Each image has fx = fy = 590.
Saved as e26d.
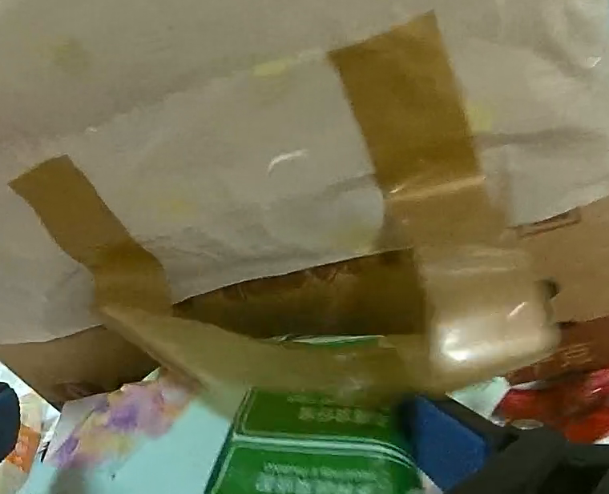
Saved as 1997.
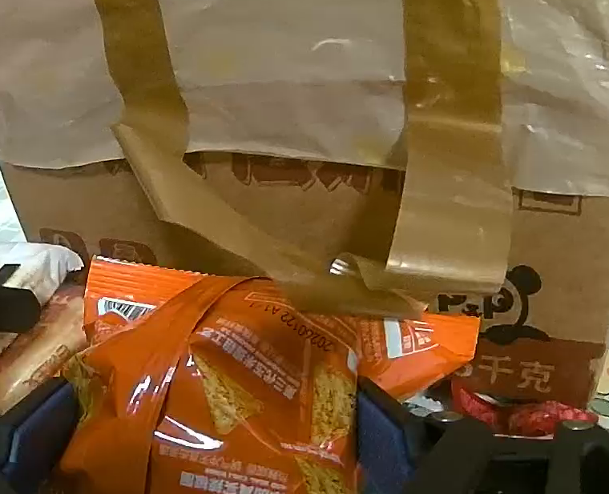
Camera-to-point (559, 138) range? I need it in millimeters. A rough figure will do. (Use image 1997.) 160 millimetres
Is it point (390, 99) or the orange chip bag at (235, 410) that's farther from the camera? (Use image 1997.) Point (390, 99)
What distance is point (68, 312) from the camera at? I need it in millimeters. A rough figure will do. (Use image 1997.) 246 millimetres
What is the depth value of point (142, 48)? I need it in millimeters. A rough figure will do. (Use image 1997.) 197 millimetres
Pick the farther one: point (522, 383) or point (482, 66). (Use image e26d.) Point (522, 383)
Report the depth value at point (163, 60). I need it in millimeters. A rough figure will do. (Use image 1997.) 196 millimetres
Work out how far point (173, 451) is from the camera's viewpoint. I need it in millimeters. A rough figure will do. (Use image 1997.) 108 millimetres
